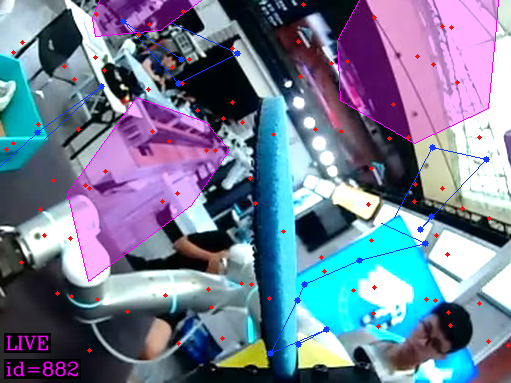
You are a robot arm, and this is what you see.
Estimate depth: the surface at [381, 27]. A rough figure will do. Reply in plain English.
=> About 4.8 meters from the camera.
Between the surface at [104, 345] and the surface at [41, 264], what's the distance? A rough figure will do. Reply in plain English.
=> roughly 0.3 meters
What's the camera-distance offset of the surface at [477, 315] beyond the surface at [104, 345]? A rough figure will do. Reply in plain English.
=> Approximately 1.3 meters.
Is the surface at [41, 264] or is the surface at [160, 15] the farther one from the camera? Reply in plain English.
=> The surface at [160, 15] is more distant.
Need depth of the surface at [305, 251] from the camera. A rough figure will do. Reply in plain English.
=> Looks like 5.8 meters.
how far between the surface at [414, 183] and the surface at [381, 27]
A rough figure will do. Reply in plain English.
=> 3.5 meters or so.
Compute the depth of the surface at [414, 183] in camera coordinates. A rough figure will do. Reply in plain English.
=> The surface at [414, 183] sits about 6.1 meters away.
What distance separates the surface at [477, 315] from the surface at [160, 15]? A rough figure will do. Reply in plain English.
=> 8.2 meters or so.
